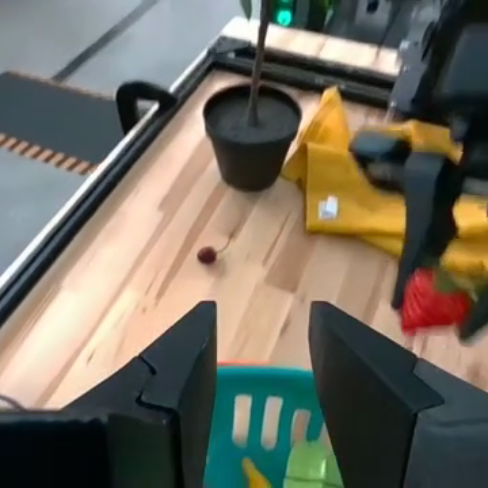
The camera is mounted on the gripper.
Determine whether the red strawberry near (437, 304) is narrower than 1 cm. No.
Depth estimate for the basket near (269, 418), please. [cm] Roughly is fine. Leave out the unit. 41
Estimate how far from the lens the red strawberry near (437, 304) is. [cm] Roughly is fine. Leave out the unit. 22
